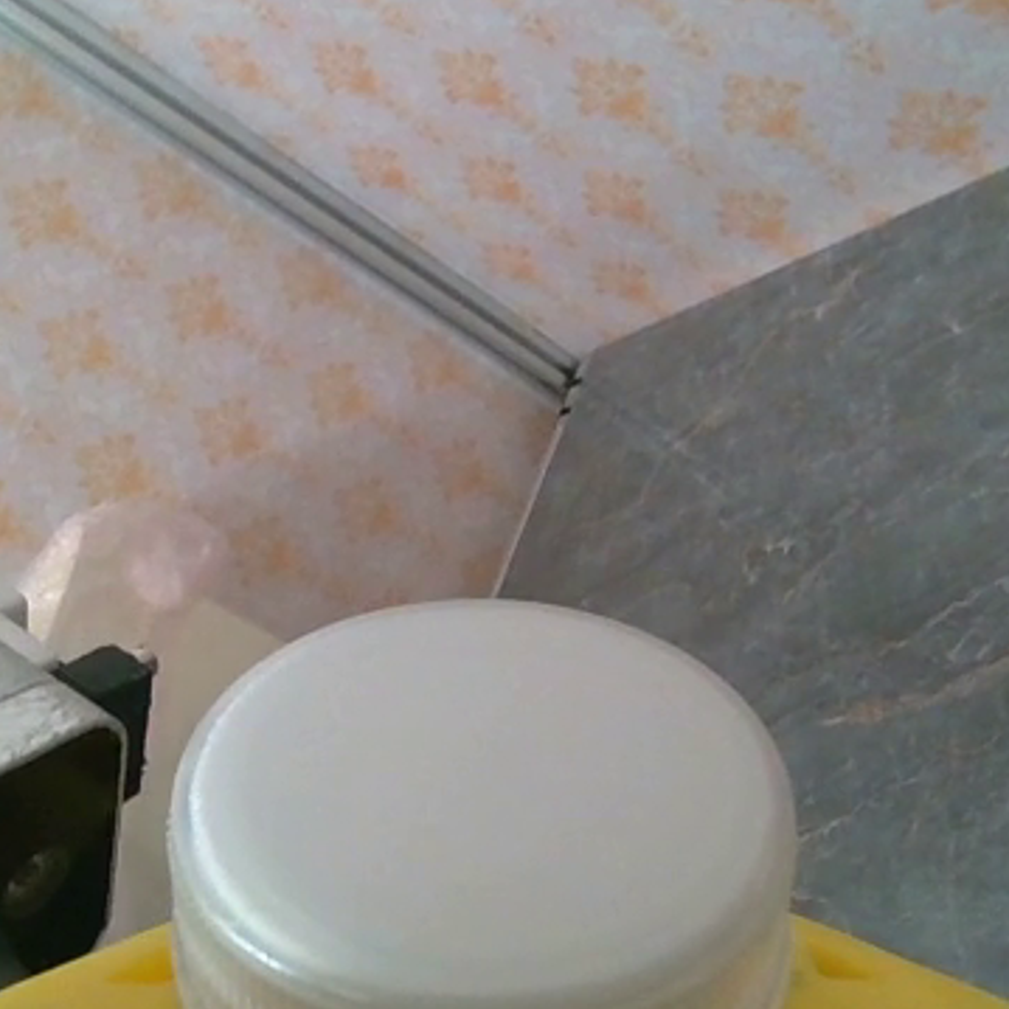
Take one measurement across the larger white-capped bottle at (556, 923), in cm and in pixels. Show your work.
Real size ≈ 3.5 cm
Endpoints: (175, 923), (785, 923)
Apparent size = 785 - 175 = 610 px
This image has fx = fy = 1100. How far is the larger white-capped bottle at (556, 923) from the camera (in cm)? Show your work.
Distance = focal length · real size / apparent size = 1100 · 3.5 / 610 = 6.3 cm
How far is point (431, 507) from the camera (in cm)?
91.4
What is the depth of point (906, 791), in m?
0.443
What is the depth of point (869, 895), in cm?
43.3
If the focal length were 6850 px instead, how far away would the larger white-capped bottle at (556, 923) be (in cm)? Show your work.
Distance = focal length · real size / apparent size = 6850 · 3.5 / 610 = 39.3 cm
